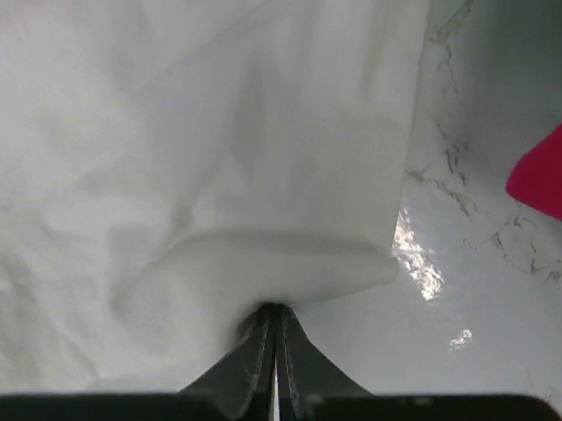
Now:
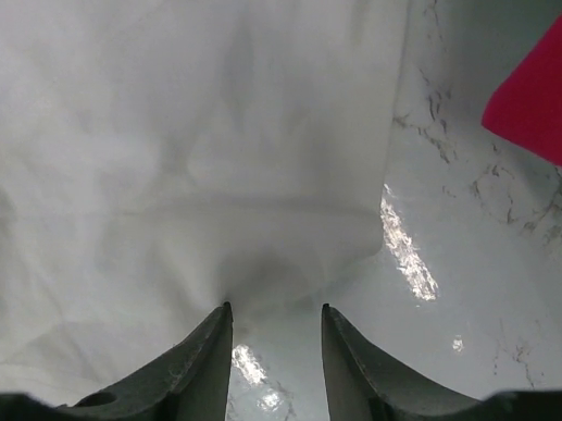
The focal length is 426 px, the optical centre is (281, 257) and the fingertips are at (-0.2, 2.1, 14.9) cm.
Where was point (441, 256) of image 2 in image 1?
[462, 305]
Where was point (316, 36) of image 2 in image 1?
[326, 91]
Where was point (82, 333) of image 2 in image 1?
[115, 385]
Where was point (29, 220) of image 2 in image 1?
[51, 283]
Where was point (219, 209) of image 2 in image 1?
[231, 256]
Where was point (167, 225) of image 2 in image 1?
[182, 275]
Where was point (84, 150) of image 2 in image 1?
[98, 212]
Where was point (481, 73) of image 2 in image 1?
[498, 126]
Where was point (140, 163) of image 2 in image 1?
[153, 220]
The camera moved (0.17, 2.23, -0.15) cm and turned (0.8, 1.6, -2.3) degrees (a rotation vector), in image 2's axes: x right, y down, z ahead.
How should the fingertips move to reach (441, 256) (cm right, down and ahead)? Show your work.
Match in image 1: (462, 305)
Lens distortion: small
With the camera's turn undone = (462, 305) rotated by (-0.8, -1.6, 2.3) degrees = (446, 317)
Shift in y = 317 - 256 = 61 px
Pixels from centre = 317 - 257 = 60 px
Depth = (focal length · move down - pixels from centre · move ahead) / shift = (426 · 2.23 - 60 · (-0.15)) / 61 = (949.98 - (-9)) / 61 = 958.98 / 61 = 15.7 cm
Right of the camera = (x - centre x) · depth / focal length = (441 - 281) · 15.7 / 426 = 5.9 cm
Down from the camera = (y - centre y) · depth / focal length = (256 - 257) · 15.7 / 426 = 0.0 cm
From the fingertips = (right, down, depth) - fingertips = (5.9, 0.0, 15.7) - (-0.2, 2.1, 14.9) = (6.1, -2.1, 0.8) cm
Would the fingertips close on that exact spot? no
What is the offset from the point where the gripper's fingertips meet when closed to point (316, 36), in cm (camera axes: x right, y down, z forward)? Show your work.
Match in image 1: (326, 91)
Lens distortion: small
With the camera's turn undone = (326, 91) rotated by (-0.8, -1.6, 2.3) degrees = (320, 100)
Shift in y = 100 - 36 = 64 px
Pixels from centre = 100 - 257 = -157 px
Depth = (focal length · move down - pixels from centre · move ahead) / shift = (426 · 2.23 - (-157) · (-0.15)) / 64 = (949.98 - 23.55) / 64 = 926.43 / 64 = 14.5 cm
Right of the camera = (x - centre x) · depth / focal length = (316 - 281) · 14.5 / 426 = 1.2 cm
Down from the camera = (y - centre y) · depth / focal length = (36 - 257) · 14.5 / 426 = -7.5 cm
From the fingertips = (right, down, depth) - fingertips = (1.2, -7.5, 14.5) - (-0.2, 2.1, 14.9) = (1.4, -9.6, -0.4) cm
Would the fingertips close on that exact spot? no
